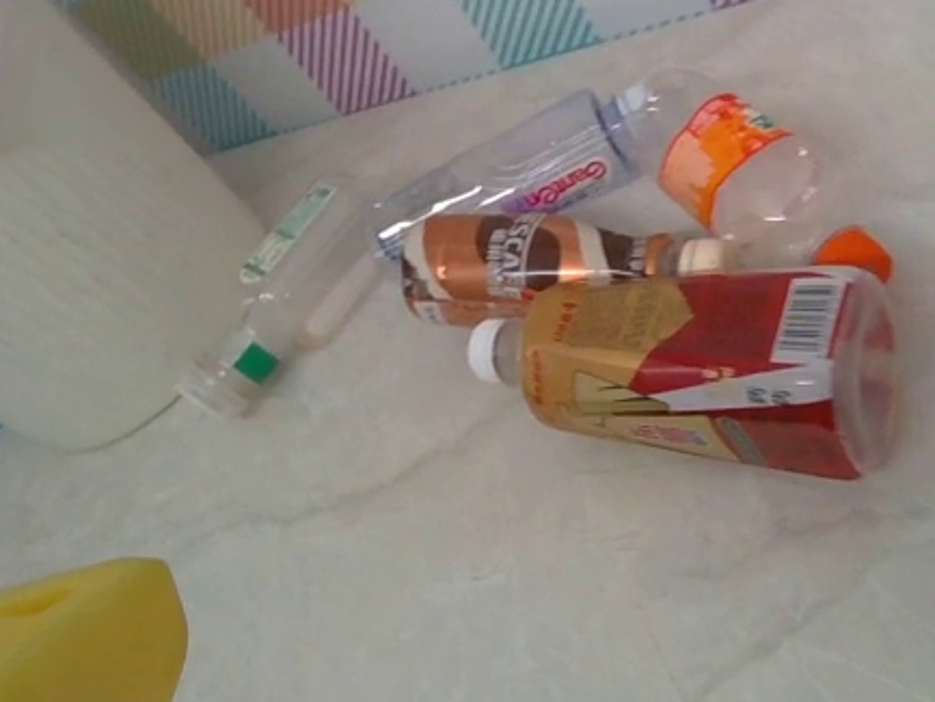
> If the two objects were slid sideways until they lined up along the camera's line of sight, which would be blocked from view, the red-labelled bottle near [707, 372] or the slim pink-labelled bottle near [534, 176]?
The slim pink-labelled bottle
> If this photo were mirrored horizontally, would the slim pink-labelled bottle near [534, 176] appear to the right or left of the orange-labelled bottle near [739, 156]?
Right
> With x growing to the right, is centre_x minus the red-labelled bottle near [707, 372]'s x less than zero?
Yes
> If a torch held at the camera lights two identical objects, which ends up lit more weakly, the red-labelled bottle near [707, 372] or the slim pink-labelled bottle near [534, 176]?
The slim pink-labelled bottle
> If you pull the red-labelled bottle near [707, 372] toward the centre of the photo, on which side of it are you, right or left?
Left
> If a strip of tape covers one side edge of the picture far enough to hide the orange-labelled bottle near [739, 156] but not the slim pink-labelled bottle near [534, 176], which edge is it on: right or left?
Right
